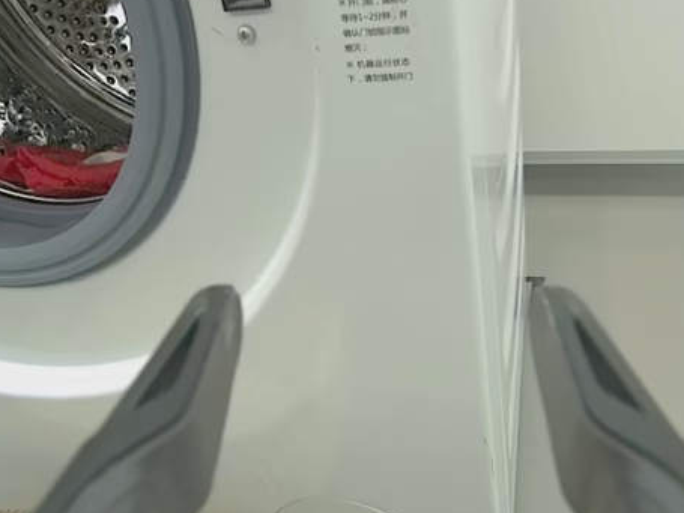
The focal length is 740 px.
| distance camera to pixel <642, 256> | 0.852 meters |
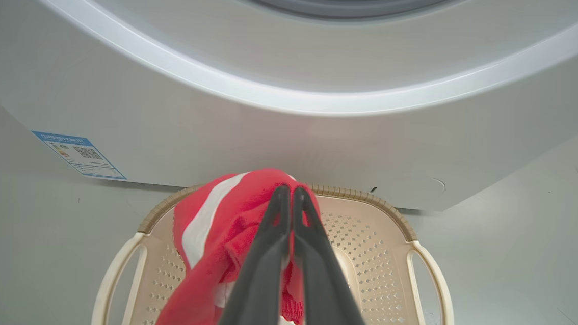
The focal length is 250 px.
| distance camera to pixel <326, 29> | 0.167 meters |
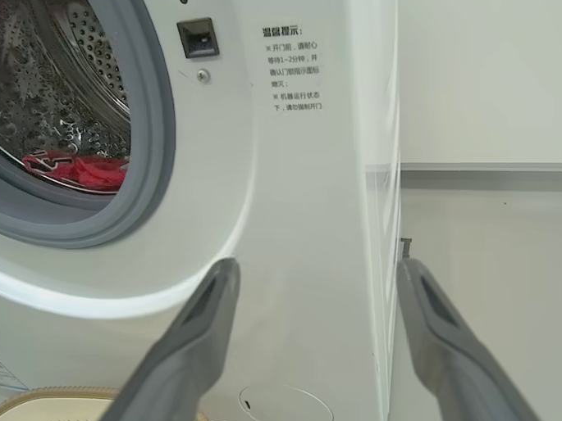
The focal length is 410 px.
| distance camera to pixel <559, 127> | 0.721 meters |
